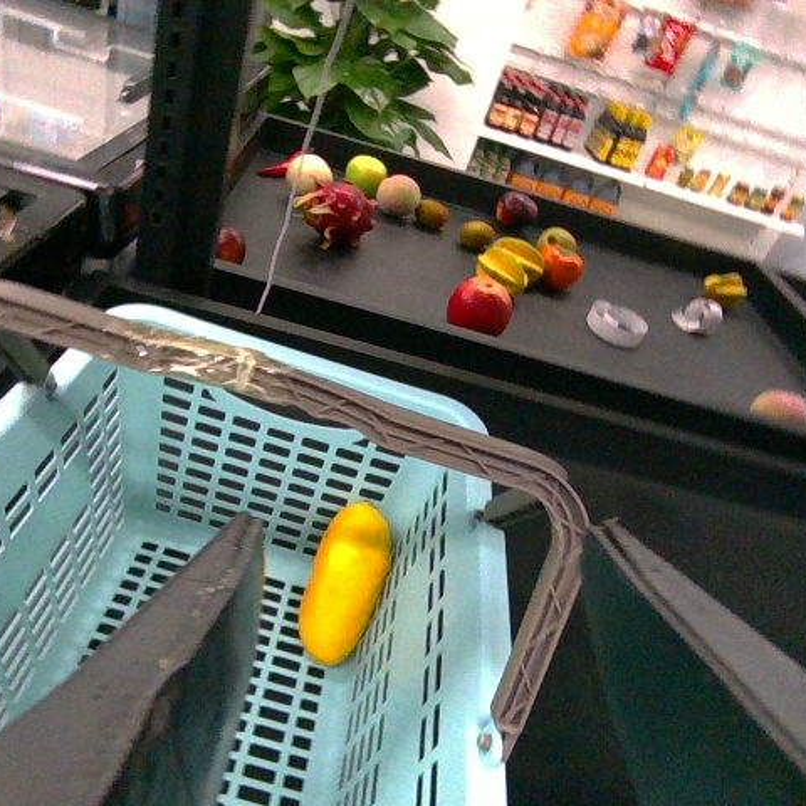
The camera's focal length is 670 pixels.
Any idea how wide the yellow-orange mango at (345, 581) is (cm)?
I'd estimate 5.5 centimetres.
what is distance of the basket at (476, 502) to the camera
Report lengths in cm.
The depth is 42.3 centimetres.
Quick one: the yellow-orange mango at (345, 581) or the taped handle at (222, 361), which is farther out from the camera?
I think the yellow-orange mango.
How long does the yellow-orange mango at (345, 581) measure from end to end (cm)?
I'd put the yellow-orange mango at (345, 581) at 12.5 centimetres.
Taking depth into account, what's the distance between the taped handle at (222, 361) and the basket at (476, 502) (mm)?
My estimate is 229 millimetres.
